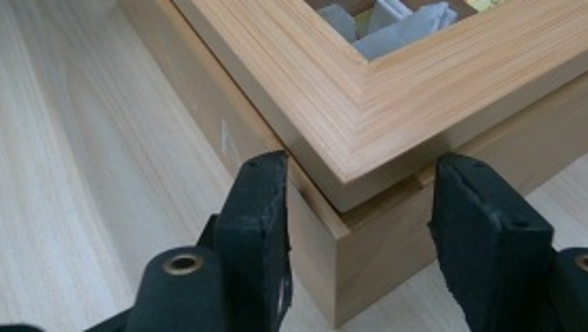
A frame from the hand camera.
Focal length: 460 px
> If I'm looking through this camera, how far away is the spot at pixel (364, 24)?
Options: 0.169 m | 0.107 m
0.169 m
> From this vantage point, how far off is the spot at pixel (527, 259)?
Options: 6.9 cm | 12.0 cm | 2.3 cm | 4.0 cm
6.9 cm
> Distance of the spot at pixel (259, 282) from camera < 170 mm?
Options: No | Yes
Yes
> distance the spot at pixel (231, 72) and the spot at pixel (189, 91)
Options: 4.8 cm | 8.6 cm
8.6 cm
